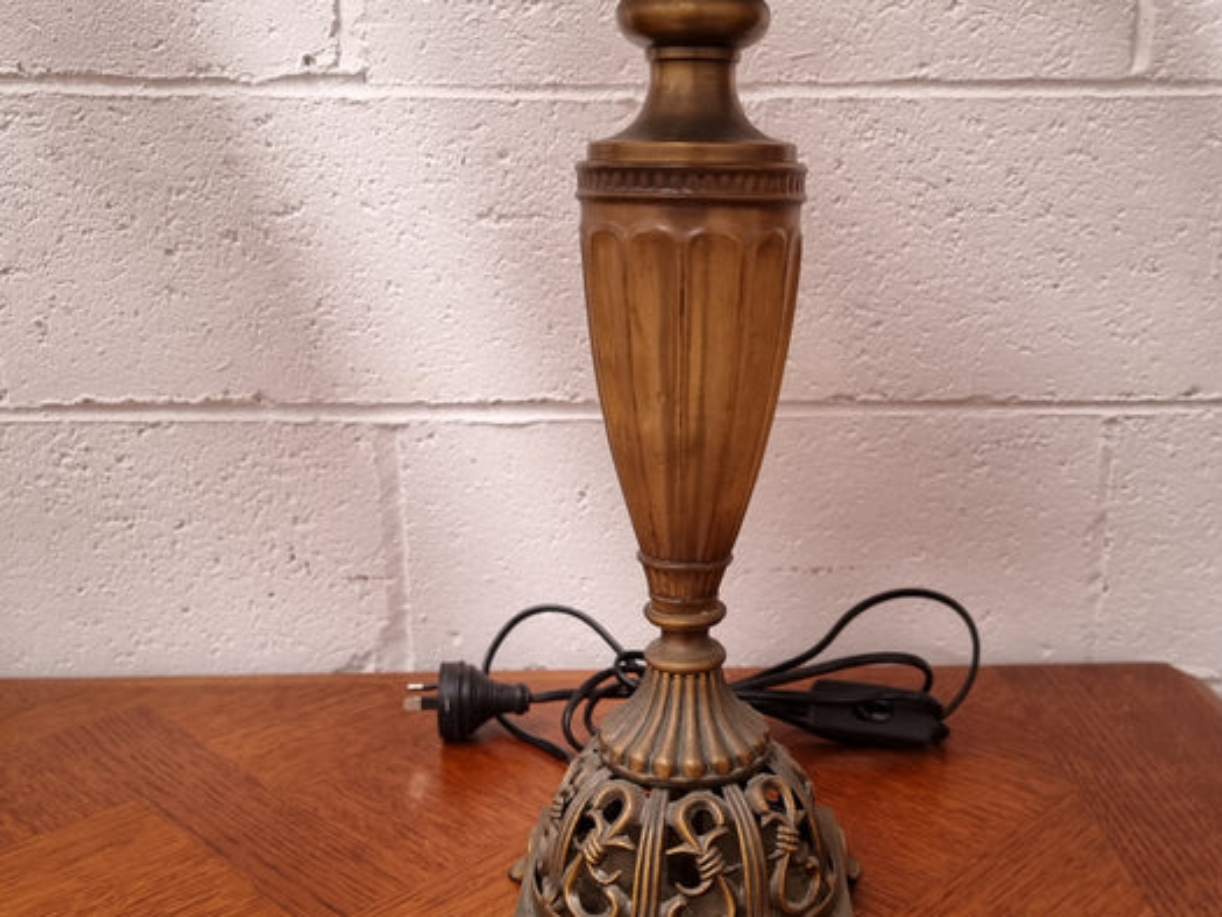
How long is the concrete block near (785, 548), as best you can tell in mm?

398 millimetres.

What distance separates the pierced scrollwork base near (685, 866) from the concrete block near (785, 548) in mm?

353 millimetres.

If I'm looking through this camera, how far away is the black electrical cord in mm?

969 millimetres.

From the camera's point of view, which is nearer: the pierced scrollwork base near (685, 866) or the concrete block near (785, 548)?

The pierced scrollwork base.

